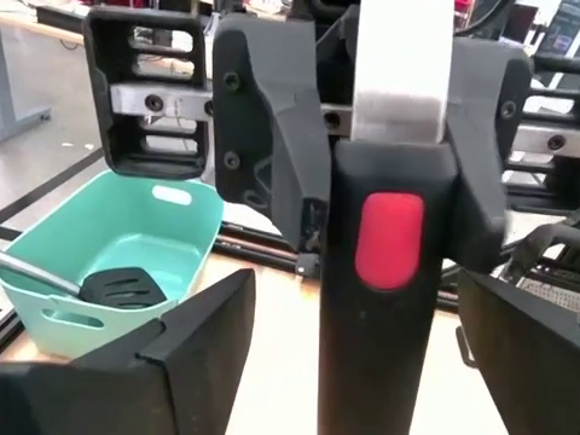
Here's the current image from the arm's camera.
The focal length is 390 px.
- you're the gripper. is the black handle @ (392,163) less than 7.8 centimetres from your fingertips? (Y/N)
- Y
